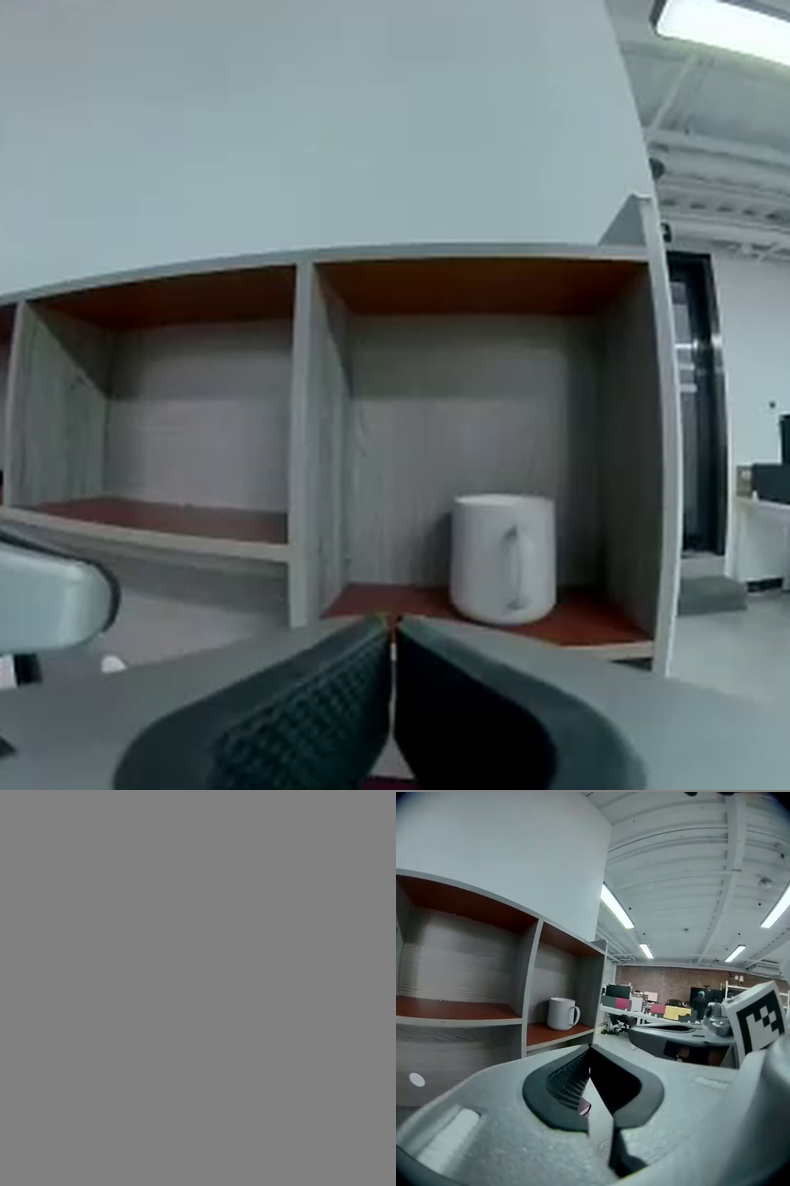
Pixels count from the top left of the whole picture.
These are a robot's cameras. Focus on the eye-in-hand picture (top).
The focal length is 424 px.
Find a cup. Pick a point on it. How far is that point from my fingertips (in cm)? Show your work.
Where the fingertips would meet: at (379, 613), depth: about 10.7 cm
Cup: at (503, 559), depth: about 29.4 cm
Forward = object depth - fingertip depth = 29.4 - 10.7 = 18.7 cm
Right of the fingertips: about 7.8 cm
Down from the fingertips: about 5.3 cm
Distance = sqrt(forward^2 + right^2 + down^2) = sqrt(18.7^2 + 7.8^2 + 5.3^2) = 20.9 cm
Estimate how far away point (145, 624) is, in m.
0.424
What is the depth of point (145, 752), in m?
0.041
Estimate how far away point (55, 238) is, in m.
0.485
